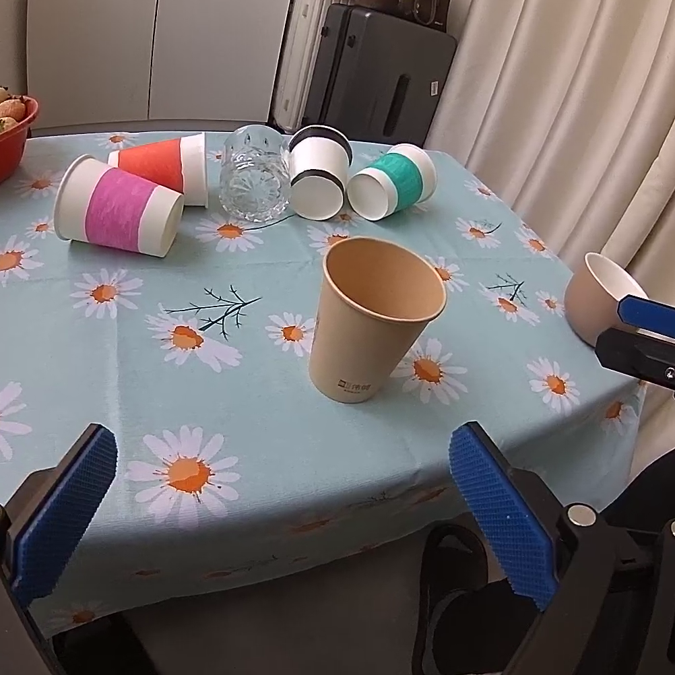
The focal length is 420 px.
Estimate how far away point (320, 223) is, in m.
0.415
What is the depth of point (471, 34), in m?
1.020
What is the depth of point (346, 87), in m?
1.155
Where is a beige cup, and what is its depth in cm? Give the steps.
Position in the image: (382, 295)
Edge pixels: (310, 374), (409, 250)
Apparent size = sqrt((409 - 310)^2 + (374 - 250)^2) = 159 px
Real size ≈ 10.0 cm
Depth = focal length * real size / apparent size = 420 * 10.0 / 159 = 26.4 cm
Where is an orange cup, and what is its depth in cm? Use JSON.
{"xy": [173, 164], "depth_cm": 34.3}
